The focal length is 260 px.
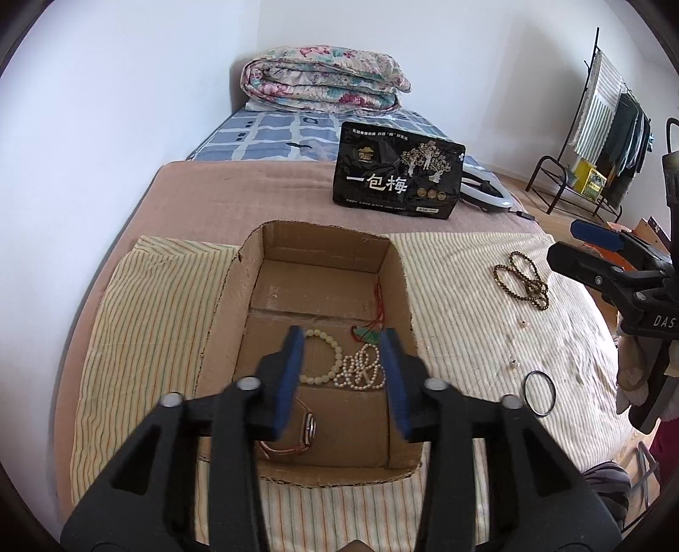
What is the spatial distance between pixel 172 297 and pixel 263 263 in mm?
126

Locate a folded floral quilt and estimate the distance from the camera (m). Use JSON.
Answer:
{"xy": [323, 85], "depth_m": 0.925}

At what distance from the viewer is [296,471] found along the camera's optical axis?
0.526 feet

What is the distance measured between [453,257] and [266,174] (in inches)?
15.56

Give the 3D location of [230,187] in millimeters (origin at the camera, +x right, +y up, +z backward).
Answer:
(-211, 155, -458)

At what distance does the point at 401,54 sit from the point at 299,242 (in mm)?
1562

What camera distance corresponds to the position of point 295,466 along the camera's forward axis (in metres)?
0.173

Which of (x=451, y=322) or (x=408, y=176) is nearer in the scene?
(x=451, y=322)

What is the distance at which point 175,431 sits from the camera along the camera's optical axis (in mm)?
51

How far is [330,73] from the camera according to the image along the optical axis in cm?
88.2

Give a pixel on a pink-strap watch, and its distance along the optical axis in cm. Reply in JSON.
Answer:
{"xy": [297, 437], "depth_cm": 19.5}

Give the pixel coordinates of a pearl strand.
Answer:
(361, 372)

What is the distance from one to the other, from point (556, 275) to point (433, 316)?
0.361m

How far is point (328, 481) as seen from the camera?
0.450ft

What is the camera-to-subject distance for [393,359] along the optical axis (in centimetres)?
9.4

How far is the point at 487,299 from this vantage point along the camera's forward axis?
0.348m

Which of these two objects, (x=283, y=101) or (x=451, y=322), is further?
(x=283, y=101)

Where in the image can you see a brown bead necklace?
(522, 285)

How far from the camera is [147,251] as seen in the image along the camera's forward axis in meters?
0.310

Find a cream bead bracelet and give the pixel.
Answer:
(329, 353)

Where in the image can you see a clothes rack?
[603, 128]

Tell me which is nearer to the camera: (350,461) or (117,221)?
(350,461)

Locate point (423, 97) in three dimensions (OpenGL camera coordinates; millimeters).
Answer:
(537, 1103, -1374)
